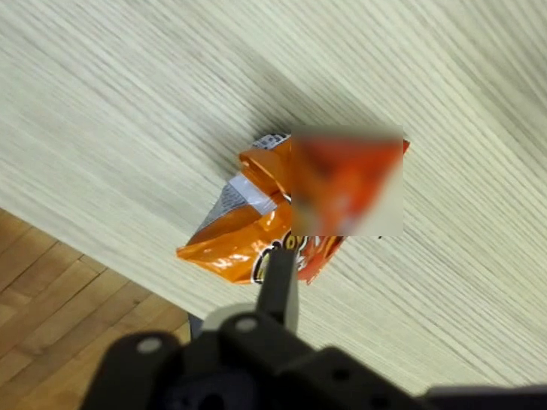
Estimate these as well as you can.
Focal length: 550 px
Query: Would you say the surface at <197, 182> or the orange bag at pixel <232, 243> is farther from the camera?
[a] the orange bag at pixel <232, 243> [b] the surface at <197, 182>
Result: b
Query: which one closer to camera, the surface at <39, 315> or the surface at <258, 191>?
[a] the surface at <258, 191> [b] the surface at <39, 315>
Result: a
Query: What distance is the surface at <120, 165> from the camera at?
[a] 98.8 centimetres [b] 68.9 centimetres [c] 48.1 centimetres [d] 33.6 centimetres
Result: d
